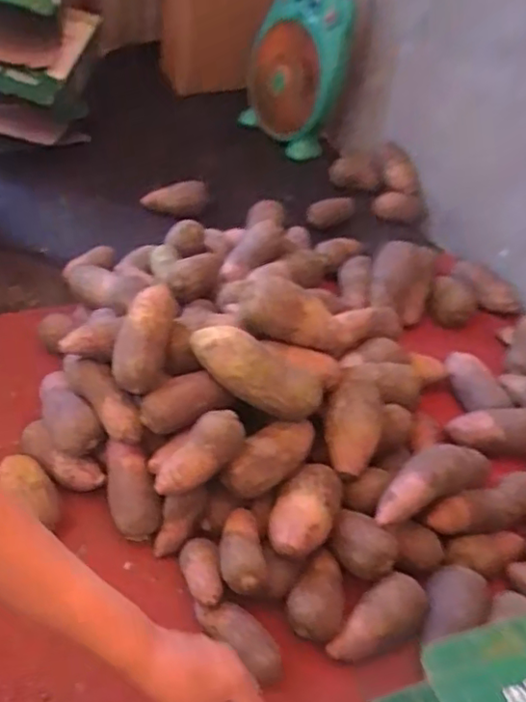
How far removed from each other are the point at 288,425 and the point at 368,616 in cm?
28.3

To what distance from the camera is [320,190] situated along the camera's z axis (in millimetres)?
1638

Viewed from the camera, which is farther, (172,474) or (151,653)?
(172,474)

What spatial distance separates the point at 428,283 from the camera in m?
1.303

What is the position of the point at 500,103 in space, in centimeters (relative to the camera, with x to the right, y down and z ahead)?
(42.7, -44.6, 136.8)

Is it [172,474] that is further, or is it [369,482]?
[369,482]

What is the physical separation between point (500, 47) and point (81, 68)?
90.4 centimetres

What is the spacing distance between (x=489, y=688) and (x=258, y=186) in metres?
1.390

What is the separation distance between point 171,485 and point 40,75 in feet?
3.270

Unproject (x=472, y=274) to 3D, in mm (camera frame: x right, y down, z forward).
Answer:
(397, -128, 1347)

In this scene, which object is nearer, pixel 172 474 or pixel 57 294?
pixel 172 474

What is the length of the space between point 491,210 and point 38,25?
99.3cm

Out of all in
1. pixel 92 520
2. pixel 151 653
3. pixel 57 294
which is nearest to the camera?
pixel 151 653

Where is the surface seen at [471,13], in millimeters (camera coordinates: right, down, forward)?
(369, -619, 1391)

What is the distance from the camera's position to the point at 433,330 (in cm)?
129.2

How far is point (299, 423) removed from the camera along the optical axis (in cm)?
86.3

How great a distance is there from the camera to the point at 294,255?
3.824 ft

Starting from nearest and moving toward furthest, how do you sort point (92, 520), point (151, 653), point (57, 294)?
1. point (151, 653)
2. point (92, 520)
3. point (57, 294)

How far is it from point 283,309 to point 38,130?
0.882 metres

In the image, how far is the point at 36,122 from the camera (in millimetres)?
1369

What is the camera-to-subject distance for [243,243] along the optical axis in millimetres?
1192

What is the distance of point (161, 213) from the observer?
4.704 feet

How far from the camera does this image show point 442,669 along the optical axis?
1.644 feet
